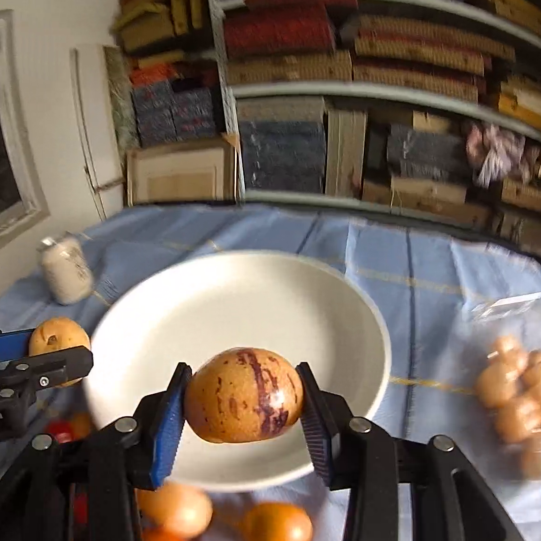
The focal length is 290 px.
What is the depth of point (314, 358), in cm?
24.4
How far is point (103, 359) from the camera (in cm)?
23.5
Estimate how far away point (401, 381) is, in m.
0.217
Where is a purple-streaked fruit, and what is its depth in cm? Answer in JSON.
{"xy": [244, 396], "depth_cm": 8.9}
